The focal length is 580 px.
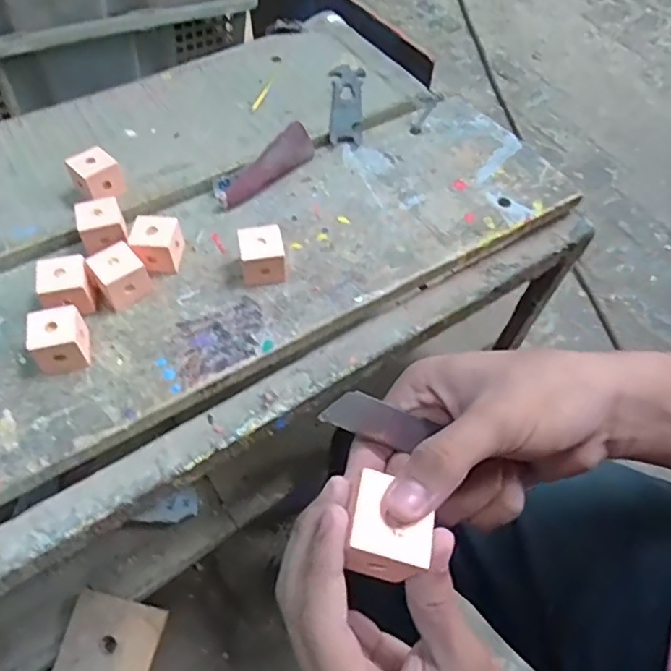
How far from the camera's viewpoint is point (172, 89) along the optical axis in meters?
0.59

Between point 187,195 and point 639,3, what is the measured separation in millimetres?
2443

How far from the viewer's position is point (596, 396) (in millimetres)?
241

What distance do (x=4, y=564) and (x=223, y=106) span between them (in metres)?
0.44

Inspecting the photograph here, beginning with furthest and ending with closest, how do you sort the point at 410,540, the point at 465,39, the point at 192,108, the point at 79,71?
1. the point at 465,39
2. the point at 79,71
3. the point at 192,108
4. the point at 410,540

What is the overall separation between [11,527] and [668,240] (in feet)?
5.10

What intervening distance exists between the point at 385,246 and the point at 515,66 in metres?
1.66

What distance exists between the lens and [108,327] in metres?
0.42

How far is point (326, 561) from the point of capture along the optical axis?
0.680 ft

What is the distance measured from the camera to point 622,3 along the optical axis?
221.5 centimetres

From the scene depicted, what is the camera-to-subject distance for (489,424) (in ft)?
0.74

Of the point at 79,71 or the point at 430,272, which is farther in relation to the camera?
the point at 79,71

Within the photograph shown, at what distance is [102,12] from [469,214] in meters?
0.55

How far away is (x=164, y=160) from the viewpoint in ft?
1.71

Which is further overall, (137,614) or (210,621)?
(210,621)

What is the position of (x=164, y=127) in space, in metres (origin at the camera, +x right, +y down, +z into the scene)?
(-0.163, -0.198, 0.550)

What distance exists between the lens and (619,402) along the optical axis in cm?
24.9

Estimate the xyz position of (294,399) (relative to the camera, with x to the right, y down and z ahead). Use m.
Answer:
(-0.030, 0.047, 0.423)

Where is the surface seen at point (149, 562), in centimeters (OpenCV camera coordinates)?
(-19.9, 24.3, 61.6)

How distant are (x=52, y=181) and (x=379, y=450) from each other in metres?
0.40

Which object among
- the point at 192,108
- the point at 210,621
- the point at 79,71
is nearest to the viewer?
the point at 192,108

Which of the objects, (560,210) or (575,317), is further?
(575,317)

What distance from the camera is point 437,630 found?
0.22 meters
